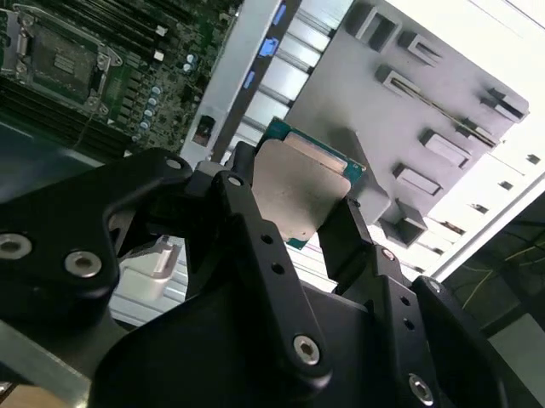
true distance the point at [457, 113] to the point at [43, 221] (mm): 393
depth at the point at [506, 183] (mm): 406
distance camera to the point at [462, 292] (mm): 1624
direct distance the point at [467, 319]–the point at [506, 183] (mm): 385
